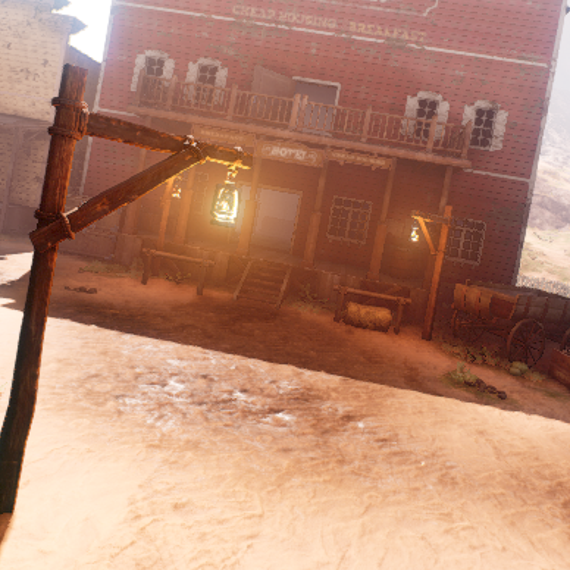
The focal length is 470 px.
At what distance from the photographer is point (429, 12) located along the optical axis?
15.0 meters

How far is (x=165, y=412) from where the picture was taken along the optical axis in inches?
235

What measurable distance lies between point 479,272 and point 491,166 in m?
3.70

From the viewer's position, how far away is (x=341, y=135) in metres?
16.1

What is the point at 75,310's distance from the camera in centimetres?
944

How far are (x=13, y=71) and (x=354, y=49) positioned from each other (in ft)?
41.8

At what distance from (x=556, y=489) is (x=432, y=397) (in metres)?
2.49

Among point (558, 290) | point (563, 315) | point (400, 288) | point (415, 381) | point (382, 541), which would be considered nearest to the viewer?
point (382, 541)

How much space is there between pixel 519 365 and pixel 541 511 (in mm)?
5537

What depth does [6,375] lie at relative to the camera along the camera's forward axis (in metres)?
6.23

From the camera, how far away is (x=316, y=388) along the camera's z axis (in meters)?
7.47

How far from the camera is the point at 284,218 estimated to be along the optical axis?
28291mm

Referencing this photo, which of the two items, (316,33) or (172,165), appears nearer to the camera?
(172,165)

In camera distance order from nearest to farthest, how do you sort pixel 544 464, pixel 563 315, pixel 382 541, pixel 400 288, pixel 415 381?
1. pixel 382 541
2. pixel 544 464
3. pixel 415 381
4. pixel 563 315
5. pixel 400 288

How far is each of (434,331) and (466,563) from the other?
927 cm

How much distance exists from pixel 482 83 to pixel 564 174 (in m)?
51.8

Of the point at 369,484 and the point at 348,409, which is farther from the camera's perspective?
the point at 348,409

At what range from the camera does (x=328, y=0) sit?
1544 cm

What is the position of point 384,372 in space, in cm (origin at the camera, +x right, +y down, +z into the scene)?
(184, 153, 880)

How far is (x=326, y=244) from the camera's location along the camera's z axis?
1669cm

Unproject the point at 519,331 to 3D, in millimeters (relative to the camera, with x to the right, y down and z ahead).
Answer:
(5328, 995, 10598)

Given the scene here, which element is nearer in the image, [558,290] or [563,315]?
[563,315]

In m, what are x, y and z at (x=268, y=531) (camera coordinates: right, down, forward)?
(-0.12, 1.96, 4.19)
